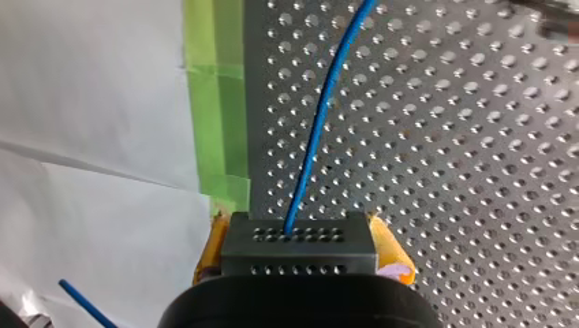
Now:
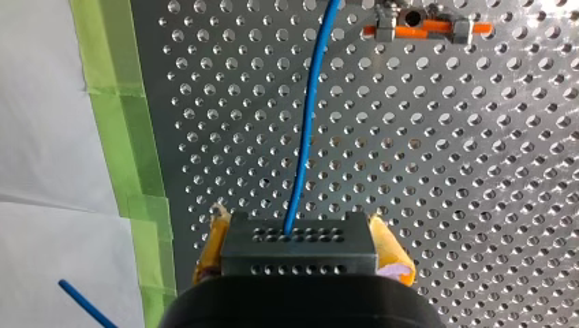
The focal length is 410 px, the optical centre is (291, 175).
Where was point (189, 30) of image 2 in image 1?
[297, 15]
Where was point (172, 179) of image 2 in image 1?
[256, 162]
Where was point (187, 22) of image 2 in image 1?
[297, 6]
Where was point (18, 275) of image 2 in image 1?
[90, 241]
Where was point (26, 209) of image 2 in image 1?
[108, 179]
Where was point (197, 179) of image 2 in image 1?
[281, 164]
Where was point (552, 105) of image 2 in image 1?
out of view
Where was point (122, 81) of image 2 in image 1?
[222, 61]
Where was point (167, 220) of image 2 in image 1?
[246, 201]
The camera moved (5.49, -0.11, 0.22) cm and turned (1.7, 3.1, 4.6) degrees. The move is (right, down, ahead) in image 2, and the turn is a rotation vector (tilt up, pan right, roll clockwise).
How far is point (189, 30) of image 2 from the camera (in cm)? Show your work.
In image 1: (297, 15)
Lens distortion: small
Corrected for the turn = (297, 15) rotated by (-1.7, -3.1, -4.6) degrees = (263, 30)
Parallax in x = 263 − 189 = 74 px
Pixels from centre = 263 − 291 = -28 px
Depth = (focal length × move right − pixels from centre × move ahead) ÷ parallax = (410 × 5.49 − (-28) × 0.22) ÷ 74 = (2250.9 − (-6.16)) ÷ 74 = 2257.06 ÷ 74 = 30.5 cm
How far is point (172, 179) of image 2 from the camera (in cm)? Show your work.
In image 1: (256, 162)
Lens distortion: small
Corrected for the turn = (256, 162) rotated by (-1.7, -3.1, -4.6) degrees = (233, 178)
Parallax in x = 233 − 172 = 61 px
Pixels from centre = 233 − 291 = -58 px
Depth = (focal length × move right − pixels from centre × move ahead) ÷ parallax = (410 × 5.49 − (-58) × 0.22) ÷ 61 = (2250.9 − (-12.76)) ÷ 61 = 2263.66 ÷ 61 = 37.1 cm
